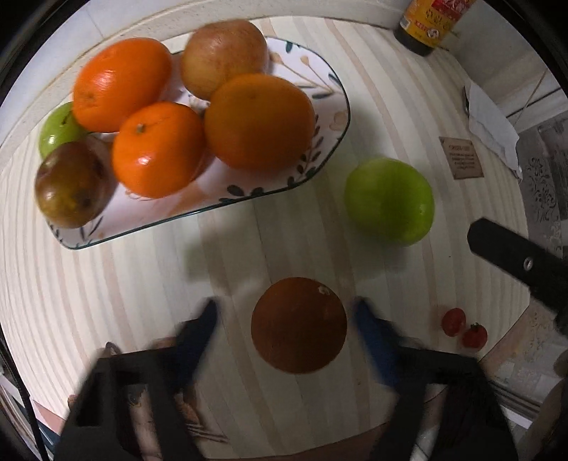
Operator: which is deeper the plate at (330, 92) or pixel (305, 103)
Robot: The plate at (330, 92) is further.
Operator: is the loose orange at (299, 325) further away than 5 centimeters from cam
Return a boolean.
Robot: True
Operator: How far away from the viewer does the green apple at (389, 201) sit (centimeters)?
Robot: 10 centimeters, roughly.
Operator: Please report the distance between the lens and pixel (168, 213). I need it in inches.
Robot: About 4 inches from the camera.
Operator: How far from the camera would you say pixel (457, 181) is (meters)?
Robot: About 0.16 meters.
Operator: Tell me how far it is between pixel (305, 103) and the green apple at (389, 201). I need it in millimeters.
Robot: Best guess: 69 millimeters.
